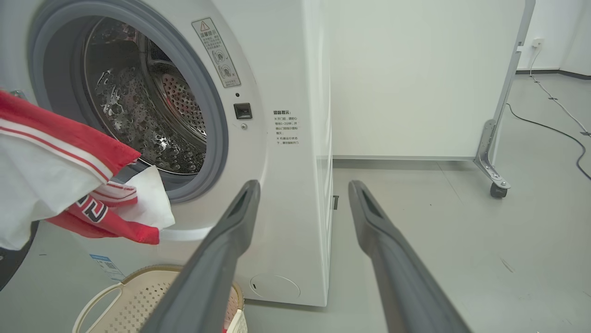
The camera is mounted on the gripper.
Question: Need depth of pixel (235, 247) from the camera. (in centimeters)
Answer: around 8 centimeters

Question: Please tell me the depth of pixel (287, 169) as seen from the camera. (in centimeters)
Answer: around 30 centimeters

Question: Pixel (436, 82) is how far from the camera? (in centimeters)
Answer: around 70 centimeters

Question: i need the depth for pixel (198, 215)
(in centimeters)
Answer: around 39 centimeters

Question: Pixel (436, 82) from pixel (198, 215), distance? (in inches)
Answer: around 30 inches

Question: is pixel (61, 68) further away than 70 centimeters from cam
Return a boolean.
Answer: false

